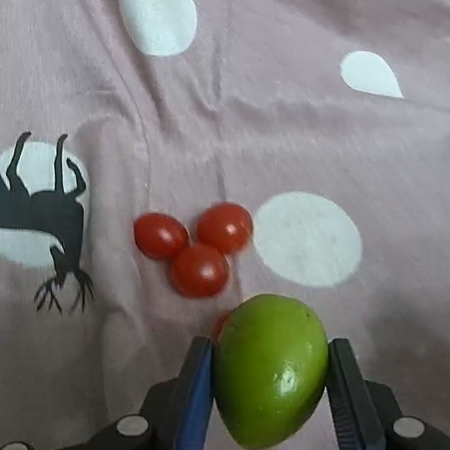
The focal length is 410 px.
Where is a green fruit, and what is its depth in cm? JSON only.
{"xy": [268, 366], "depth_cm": 10.2}
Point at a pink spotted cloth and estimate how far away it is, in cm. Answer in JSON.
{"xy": [331, 27], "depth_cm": 31.2}
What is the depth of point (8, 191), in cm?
18.4
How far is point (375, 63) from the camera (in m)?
0.338
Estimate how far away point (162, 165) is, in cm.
25.1
